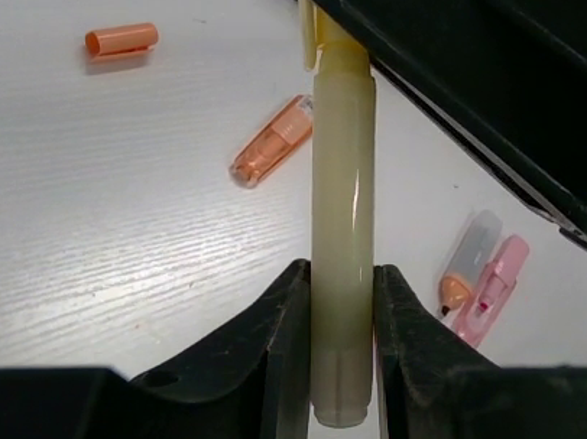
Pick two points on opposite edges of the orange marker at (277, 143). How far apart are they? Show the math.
Real span ~ 2.4 cm
Edge pixels: (264, 128), (288, 155)
Span in the image = sqrt((288 - 264)**2 + (155 - 128)**2) = 36 px
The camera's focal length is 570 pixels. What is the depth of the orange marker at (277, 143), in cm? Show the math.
Distance from the camera = focal length * real span / span in the image = 570 * 2.4 / 36 = 38.0 cm
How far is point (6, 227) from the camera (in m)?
0.279
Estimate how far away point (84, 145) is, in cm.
31.7
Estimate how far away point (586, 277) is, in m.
0.484
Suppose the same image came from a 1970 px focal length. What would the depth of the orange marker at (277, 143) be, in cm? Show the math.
Distance from the camera = focal length * real span / span in the image = 1970 * 2.4 / 36 = 131.3 cm
